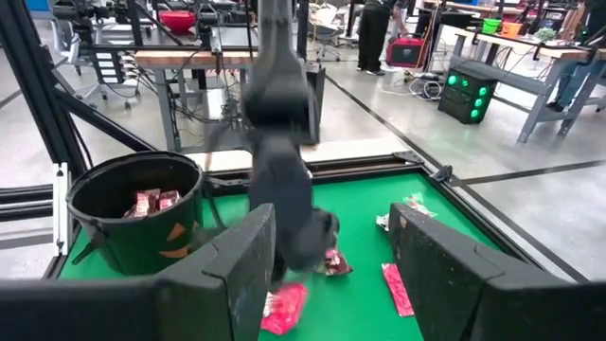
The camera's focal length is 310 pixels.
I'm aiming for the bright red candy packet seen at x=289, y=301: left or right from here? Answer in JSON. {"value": "left"}
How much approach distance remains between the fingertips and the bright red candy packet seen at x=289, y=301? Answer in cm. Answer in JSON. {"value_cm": 24.0}
